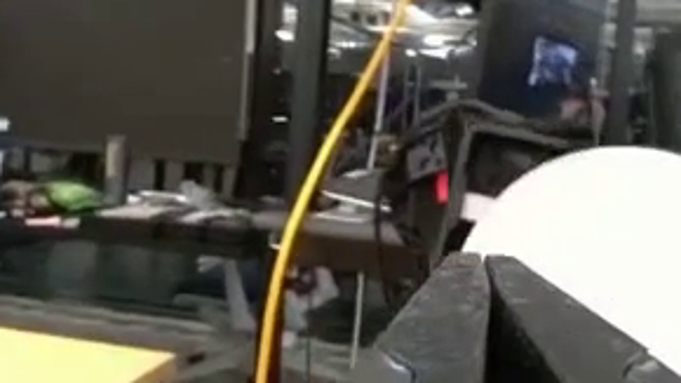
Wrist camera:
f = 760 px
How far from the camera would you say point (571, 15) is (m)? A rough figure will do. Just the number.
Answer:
1.1
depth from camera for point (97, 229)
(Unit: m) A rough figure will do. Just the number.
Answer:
1.9
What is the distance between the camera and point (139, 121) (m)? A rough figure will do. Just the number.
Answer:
3.0
